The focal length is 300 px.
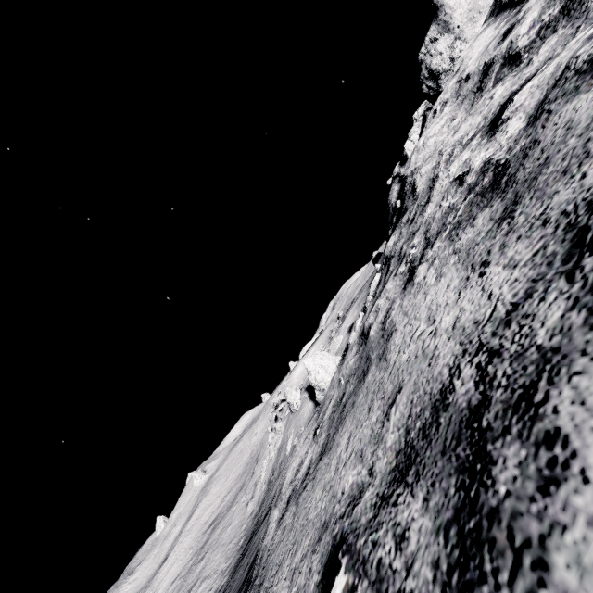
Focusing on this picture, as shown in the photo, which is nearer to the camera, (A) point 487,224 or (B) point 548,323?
(B) point 548,323

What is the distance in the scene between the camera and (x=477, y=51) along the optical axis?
5059 mm

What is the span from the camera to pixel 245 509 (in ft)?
96.8

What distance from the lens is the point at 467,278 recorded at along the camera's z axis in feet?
6.30

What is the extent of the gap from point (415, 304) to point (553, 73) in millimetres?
2146

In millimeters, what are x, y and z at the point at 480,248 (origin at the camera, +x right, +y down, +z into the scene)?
(1217, -316, 1962)

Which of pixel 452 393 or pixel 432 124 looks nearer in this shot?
pixel 452 393

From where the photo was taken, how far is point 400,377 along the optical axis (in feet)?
6.84

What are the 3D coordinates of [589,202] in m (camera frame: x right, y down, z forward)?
(1.19, -0.38, 1.20)

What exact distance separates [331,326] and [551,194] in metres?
43.8

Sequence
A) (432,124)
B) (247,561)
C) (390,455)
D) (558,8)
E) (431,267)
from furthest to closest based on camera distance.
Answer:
(247,561)
(432,124)
(558,8)
(431,267)
(390,455)

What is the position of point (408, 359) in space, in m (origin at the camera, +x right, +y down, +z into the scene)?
(0.80, 0.45, 2.12)

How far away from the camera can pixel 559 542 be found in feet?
2.15

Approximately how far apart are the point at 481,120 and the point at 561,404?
12.9ft

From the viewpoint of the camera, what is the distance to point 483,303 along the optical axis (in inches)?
62.5

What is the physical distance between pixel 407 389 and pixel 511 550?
1170 mm

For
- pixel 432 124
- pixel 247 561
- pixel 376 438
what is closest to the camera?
pixel 376 438

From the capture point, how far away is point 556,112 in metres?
1.91

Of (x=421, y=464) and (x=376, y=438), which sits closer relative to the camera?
(x=421, y=464)

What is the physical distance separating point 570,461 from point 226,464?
62001 millimetres

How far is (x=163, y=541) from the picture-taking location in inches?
2210

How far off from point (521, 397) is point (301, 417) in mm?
27008
